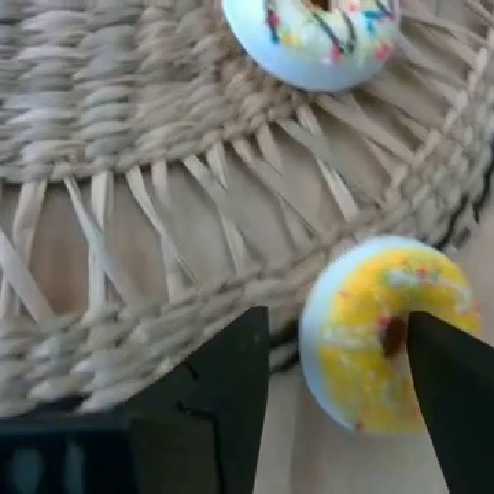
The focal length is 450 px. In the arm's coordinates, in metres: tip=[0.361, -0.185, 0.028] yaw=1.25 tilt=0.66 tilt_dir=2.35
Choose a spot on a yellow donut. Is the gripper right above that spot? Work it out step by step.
Yellow donut: at (376, 336)
Spot straight below the gripper: (345, 328)
Gap right in the image: about 0.004 m
Gap up in the image: about -0.003 m
Image right, in the arm's axes = (cos(yaw), sin(yaw)) = (cos(1.25), sin(1.25)) = (0.315, 0.949)
Image up, in the arm's axes = (-sin(yaw), cos(yaw)) = (-0.949, 0.315)
Move = gap right * image right + gap up * image up = 0.004 * (0.315, 0.949) + (-0.003) * (-0.949, 0.315) = (0.004, 0.003) m
New position = tip + move = (0.361, -0.185) + (0.004, 0.003) = (0.365, -0.182) m
Distance to move = sqrt(0.004^2 + 0.003^2) = 0.005 m
Lined up (within 0.02 m)? 0.005 < 0.02, so yes
